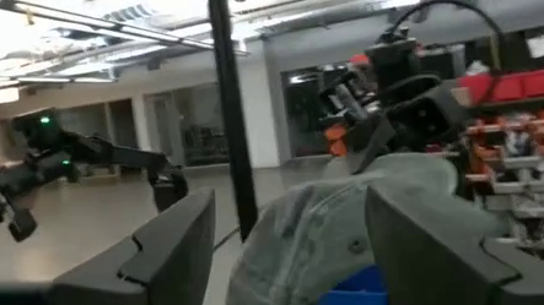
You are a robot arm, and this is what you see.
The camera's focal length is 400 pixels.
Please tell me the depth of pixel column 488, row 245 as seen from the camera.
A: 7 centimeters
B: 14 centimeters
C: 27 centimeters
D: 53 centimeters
A
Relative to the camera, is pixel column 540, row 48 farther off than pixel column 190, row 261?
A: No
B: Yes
B
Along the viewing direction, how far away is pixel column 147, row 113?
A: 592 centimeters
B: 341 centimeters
A
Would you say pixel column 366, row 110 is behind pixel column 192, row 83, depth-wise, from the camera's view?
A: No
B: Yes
A
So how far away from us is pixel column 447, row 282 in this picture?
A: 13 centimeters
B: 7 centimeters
B
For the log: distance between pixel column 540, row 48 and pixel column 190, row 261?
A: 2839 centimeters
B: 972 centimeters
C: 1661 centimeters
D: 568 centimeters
D
